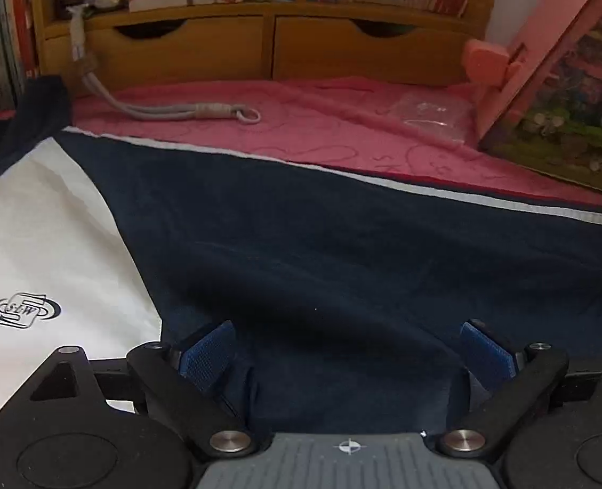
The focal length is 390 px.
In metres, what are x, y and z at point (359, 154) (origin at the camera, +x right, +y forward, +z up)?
(0.044, 0.305, 0.069)

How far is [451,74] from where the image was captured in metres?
0.399

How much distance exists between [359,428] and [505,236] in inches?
5.88

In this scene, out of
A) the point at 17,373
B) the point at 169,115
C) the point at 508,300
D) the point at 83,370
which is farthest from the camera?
the point at 169,115

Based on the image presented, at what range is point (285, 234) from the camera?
0.211m

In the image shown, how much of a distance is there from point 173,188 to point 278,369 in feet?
0.386

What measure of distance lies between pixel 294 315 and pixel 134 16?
1.058 feet

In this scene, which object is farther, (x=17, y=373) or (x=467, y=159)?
(x=467, y=159)

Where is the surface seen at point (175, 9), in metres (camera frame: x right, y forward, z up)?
(-0.124, 0.317, 0.215)

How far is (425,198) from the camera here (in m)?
0.241

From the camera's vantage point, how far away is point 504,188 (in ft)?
0.940

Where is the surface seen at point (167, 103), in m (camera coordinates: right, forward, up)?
(-0.124, 0.338, 0.125)

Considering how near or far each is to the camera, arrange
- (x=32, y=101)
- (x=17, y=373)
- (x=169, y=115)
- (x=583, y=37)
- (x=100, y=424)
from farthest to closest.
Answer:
(x=169, y=115)
(x=32, y=101)
(x=583, y=37)
(x=17, y=373)
(x=100, y=424)

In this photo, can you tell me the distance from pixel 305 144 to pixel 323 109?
0.061 meters

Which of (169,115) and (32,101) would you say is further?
(169,115)

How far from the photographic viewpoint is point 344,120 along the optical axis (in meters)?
0.344

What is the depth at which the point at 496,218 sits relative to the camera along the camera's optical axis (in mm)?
234

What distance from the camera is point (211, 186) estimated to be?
22.4 cm

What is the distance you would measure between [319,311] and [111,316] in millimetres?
96

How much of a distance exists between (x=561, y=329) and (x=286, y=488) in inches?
7.64

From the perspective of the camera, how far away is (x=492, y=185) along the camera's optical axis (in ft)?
0.940

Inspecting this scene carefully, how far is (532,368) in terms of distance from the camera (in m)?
0.074

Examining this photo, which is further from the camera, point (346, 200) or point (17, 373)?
point (346, 200)
